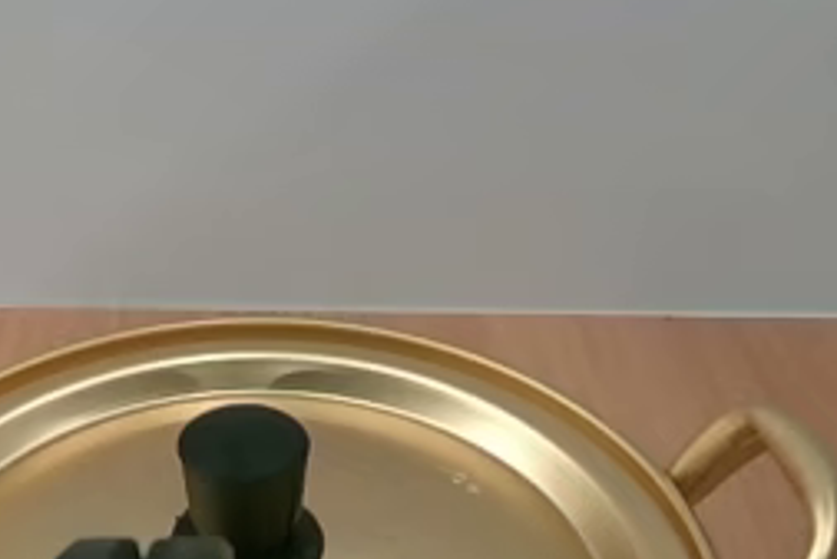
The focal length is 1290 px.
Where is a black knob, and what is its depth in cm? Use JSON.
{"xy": [246, 451], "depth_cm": 21.8}
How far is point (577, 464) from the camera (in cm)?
25.9
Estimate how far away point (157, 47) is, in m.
0.397
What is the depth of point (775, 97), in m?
0.405
